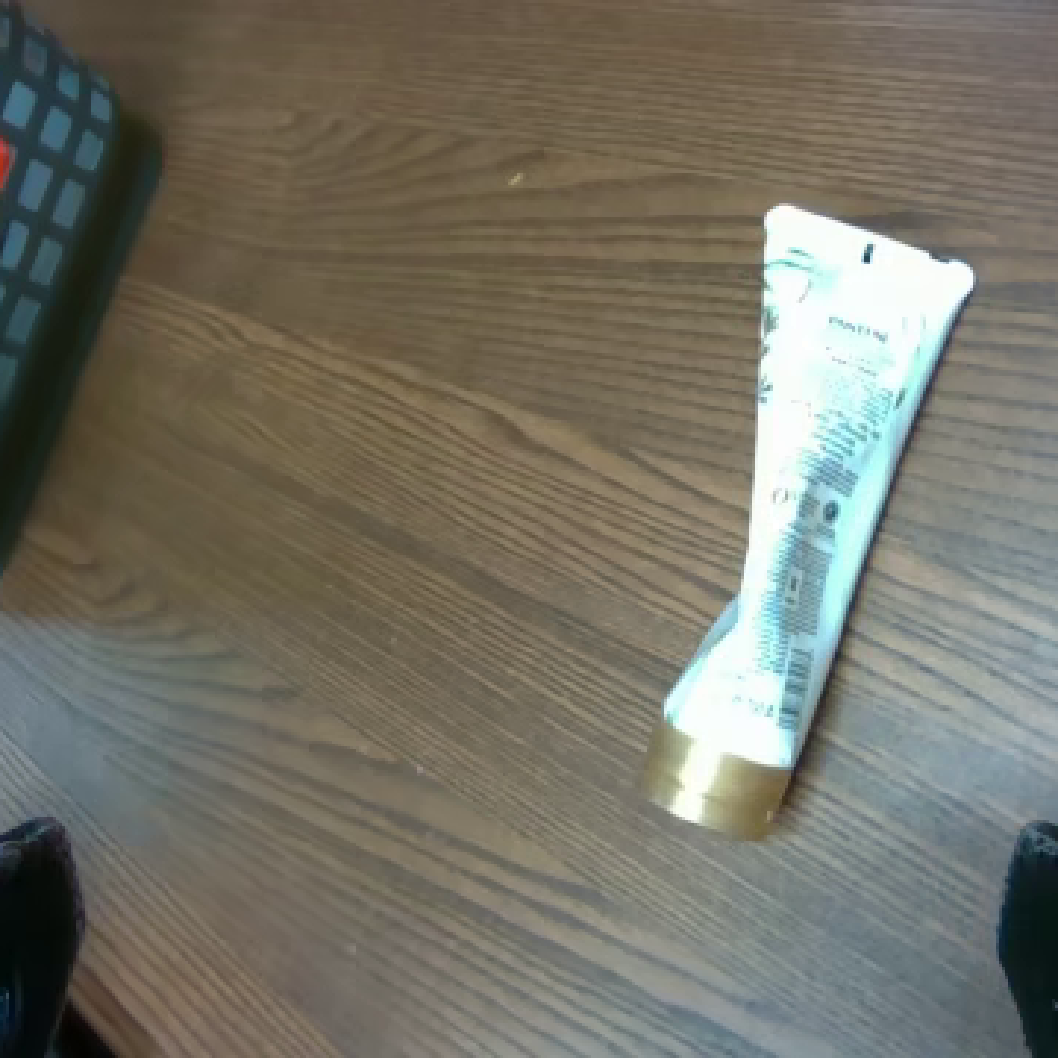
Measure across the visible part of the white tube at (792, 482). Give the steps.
Actual span: about 20.3 cm
Edge pixels: (682, 814), (875, 237)
Apparent span = sqrt((875 - 682)^2 + (814 - 237)^2) = 608 px
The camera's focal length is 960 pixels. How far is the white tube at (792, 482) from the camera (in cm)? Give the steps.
Depth = focal length * actual span / apparent span = 960 * 20.3 / 608 = 32.1 cm
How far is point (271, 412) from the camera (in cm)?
50.6
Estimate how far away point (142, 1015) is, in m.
0.46
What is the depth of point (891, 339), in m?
0.31
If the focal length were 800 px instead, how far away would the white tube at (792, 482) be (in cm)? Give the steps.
Depth = focal length * actual span / apparent span = 800 * 20.3 / 608 = 26.7 cm
